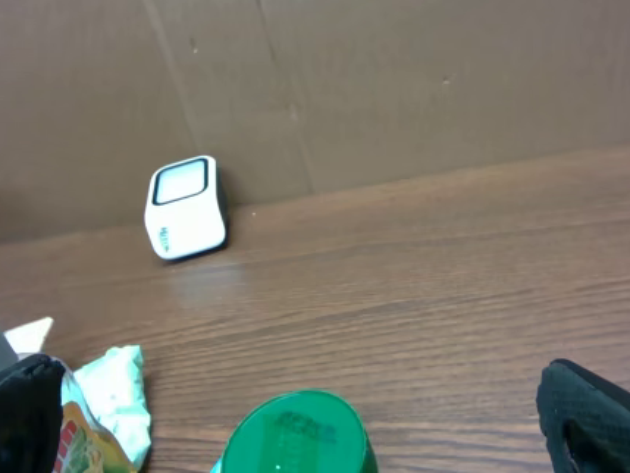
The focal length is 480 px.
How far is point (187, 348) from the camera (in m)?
0.423
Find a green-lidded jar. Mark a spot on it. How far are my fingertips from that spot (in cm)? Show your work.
Where the fingertips would meet: at (310, 381), depth ≈ 9.5 cm
Green-lidded jar: at (301, 435), depth ≈ 20.9 cm
Forward = object depth − fingertip depth = 20.9 − 9.5 = 11.4 cm
Right of the fingertips ≈ -0.4 cm
Down from the fingertips ≈ 6.6 cm
Distance = √(forward² + right² + down²) = √(11.4² + (-0.4)² + 6.6²) = 13.2 cm
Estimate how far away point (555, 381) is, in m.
0.088
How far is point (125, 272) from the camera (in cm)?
59.4
